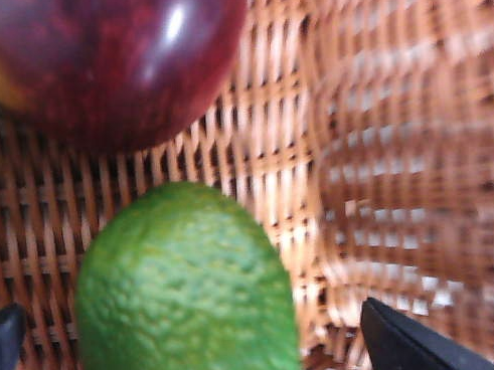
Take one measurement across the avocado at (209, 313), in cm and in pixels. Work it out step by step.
Actual span ≈ 5.3 cm
Edge pixels: (76, 321), (294, 309)
Span in pixels = √((294 - 76)² + (321 - 309)²) = 218 px
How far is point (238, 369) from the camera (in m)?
0.10
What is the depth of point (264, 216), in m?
0.15
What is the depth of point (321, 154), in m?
0.15
